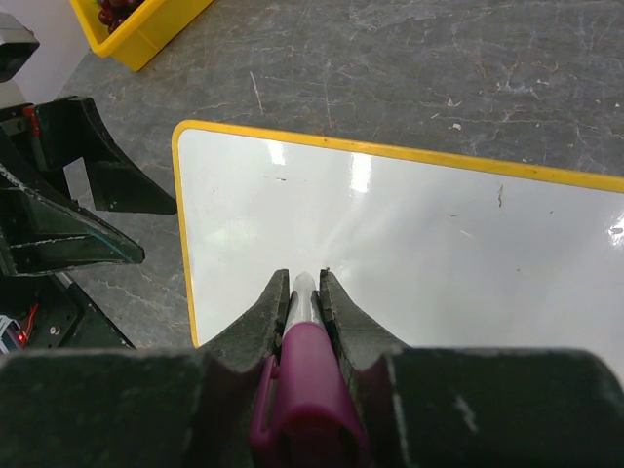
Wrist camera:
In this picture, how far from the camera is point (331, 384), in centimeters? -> 6.9 centimeters
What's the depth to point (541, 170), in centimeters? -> 16.9 centimeters
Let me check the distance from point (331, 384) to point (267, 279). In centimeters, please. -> 20.3 centimeters
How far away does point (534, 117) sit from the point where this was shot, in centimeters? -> 31.5 centimeters
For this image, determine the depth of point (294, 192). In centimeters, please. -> 23.6 centimeters
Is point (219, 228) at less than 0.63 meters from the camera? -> yes
